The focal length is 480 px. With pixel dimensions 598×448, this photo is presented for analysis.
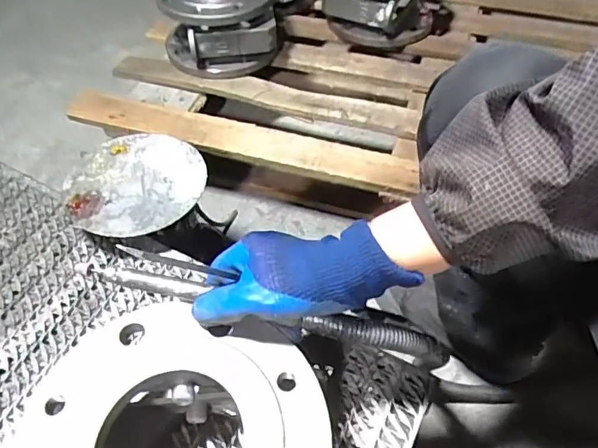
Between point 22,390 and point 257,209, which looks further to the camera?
point 257,209

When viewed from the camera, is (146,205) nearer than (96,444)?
No

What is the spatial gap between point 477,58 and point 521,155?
0.400 ft

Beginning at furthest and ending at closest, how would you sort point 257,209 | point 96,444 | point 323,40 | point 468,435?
point 323,40 → point 257,209 → point 468,435 → point 96,444

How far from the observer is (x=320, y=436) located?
33.5 cm

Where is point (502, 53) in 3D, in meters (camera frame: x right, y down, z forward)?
(0.159, -0.133, 0.373)

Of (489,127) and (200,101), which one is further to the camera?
(200,101)

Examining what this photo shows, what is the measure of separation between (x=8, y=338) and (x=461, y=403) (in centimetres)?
56.1

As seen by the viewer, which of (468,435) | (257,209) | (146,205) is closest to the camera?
(146,205)

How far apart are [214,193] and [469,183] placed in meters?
0.636

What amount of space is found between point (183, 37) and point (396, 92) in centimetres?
46.2

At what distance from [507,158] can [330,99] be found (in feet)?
2.000

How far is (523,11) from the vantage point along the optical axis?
1091 mm

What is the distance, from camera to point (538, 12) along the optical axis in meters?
1.078

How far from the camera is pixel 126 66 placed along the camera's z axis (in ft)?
2.780

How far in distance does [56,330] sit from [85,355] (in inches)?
6.72

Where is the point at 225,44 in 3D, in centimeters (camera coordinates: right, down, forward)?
(-12.7, -30.7, 81.5)

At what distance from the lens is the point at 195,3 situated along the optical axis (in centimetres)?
75.7

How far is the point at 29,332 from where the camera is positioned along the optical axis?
1.645 feet

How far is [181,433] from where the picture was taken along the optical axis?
43.5cm

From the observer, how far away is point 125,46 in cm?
107.2

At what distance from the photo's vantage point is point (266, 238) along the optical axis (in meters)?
0.362

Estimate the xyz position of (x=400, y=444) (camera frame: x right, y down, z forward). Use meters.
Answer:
(0.091, 0.199, 0.429)
